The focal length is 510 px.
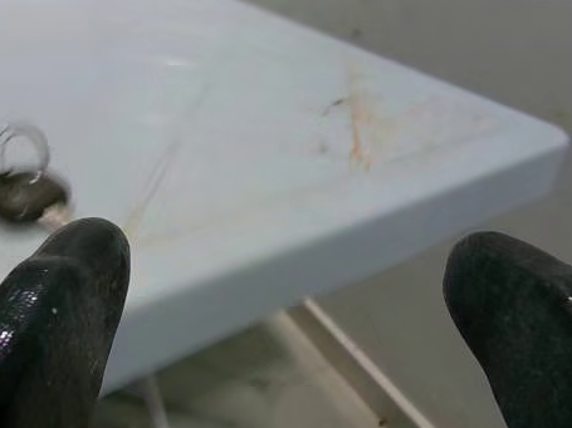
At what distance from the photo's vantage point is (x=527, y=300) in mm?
80

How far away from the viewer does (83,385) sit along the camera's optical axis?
7.7cm

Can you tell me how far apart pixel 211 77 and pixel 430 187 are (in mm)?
193

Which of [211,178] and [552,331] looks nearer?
[552,331]

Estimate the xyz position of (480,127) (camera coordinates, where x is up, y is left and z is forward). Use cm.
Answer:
(5.7, -12.8, 34.3)

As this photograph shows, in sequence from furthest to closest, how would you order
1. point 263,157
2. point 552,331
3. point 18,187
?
point 263,157 → point 18,187 → point 552,331

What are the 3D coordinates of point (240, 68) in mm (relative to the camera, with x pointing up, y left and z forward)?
(116, 36, 402)

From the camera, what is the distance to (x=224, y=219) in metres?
0.232

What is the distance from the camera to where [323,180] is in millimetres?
270

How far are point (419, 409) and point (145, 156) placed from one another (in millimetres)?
792

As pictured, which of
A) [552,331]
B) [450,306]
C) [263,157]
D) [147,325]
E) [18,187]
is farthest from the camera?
[263,157]

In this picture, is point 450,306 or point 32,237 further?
point 32,237

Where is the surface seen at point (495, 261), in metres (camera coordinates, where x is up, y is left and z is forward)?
(-0.008, -0.036, 0.090)

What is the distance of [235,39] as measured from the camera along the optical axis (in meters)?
0.466

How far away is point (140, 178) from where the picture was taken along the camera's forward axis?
0.823ft

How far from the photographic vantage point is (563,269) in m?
0.081

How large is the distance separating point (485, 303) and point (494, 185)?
222 mm

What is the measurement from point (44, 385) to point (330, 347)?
3.308 ft

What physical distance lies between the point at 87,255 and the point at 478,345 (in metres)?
0.070

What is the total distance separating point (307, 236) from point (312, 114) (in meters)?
0.134

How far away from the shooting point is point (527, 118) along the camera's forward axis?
36.2 cm

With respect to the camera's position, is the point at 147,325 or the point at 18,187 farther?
the point at 18,187

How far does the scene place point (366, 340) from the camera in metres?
0.960
